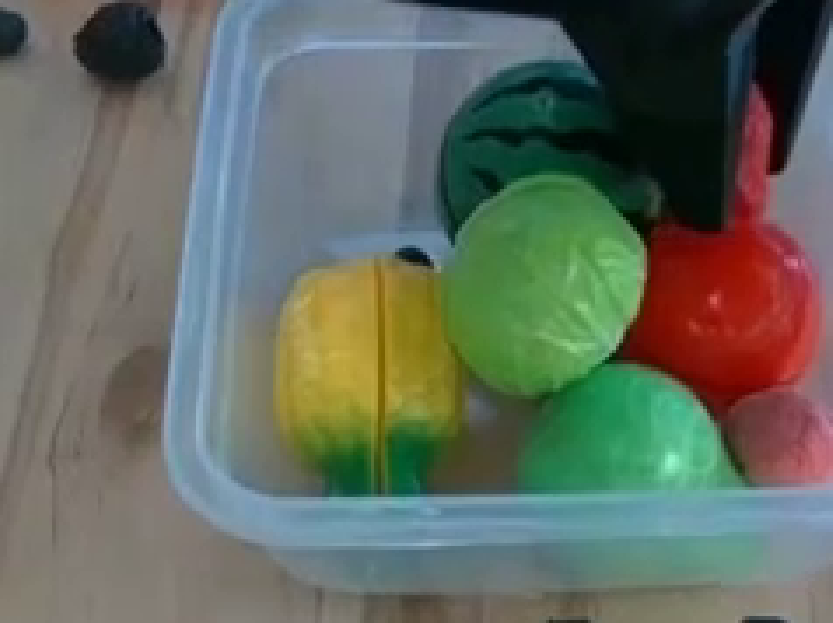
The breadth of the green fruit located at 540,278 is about 48 millimetres.
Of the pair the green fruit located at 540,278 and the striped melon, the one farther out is the striped melon.
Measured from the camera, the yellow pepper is 269 millimetres away.
